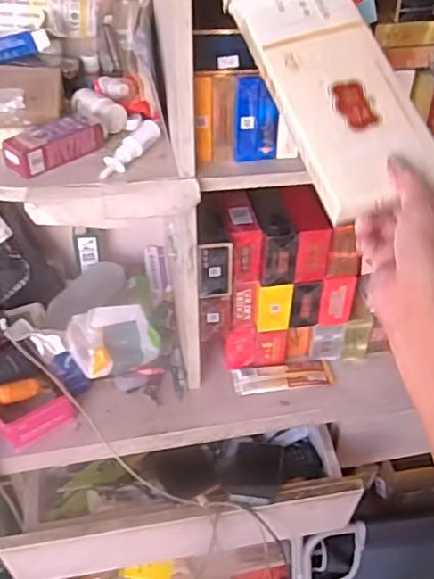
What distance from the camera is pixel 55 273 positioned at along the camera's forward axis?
1031 mm

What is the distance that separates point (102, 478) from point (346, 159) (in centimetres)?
65.4

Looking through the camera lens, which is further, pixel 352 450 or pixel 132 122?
pixel 352 450

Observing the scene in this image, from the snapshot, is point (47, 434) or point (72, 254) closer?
point (47, 434)

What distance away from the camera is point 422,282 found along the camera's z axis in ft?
1.45

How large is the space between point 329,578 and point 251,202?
0.78 m

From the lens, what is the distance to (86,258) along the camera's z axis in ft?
3.47

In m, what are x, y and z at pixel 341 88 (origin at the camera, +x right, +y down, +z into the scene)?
(0.110, -0.177, 0.527)

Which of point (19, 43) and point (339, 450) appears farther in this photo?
point (339, 450)

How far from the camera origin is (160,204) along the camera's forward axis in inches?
26.80

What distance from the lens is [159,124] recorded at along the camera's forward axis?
75.7 cm

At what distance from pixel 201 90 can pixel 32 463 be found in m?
0.55

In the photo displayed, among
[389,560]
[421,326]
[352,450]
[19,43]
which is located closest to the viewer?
[421,326]

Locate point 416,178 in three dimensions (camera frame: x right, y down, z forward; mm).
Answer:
(158, -87, 467)

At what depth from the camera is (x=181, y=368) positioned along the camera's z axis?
949mm

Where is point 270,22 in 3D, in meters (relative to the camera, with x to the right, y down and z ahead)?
(0.050, -0.246, 0.557)

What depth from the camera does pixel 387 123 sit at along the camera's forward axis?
511mm

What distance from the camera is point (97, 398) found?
2.969ft

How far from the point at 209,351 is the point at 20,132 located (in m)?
0.41

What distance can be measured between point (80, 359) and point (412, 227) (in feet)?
1.90

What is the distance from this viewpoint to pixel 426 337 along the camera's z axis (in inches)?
17.40

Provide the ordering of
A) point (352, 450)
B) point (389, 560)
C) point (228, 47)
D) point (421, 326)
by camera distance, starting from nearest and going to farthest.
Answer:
point (421, 326) < point (228, 47) < point (352, 450) < point (389, 560)

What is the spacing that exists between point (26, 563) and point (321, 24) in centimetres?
78.3
